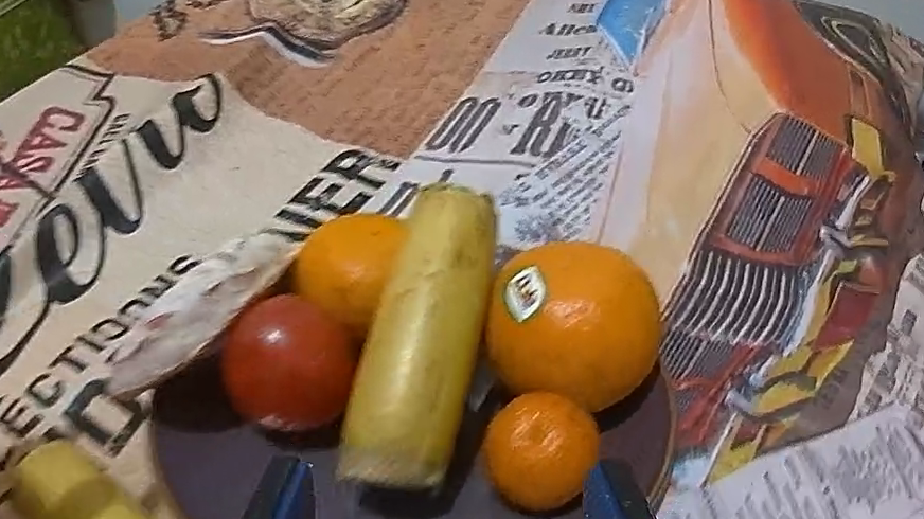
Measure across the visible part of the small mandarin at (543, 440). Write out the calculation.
Physical size ≈ 3.9 cm
Edge pixels: (511, 506), (564, 397)
Apparent size = √((564 - 511)² + (506 - 397)²) = 121 px
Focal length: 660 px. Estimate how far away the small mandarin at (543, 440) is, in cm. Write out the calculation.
Depth = focal length · physical size / apparent size = 660 · 3.9 / 121 = 21.3 cm
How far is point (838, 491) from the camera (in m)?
0.198
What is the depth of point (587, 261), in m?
0.225
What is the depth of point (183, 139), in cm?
37.4
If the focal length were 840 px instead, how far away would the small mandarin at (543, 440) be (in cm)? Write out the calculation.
Depth = focal length · physical size / apparent size = 840 · 3.9 / 121 = 27.1 cm
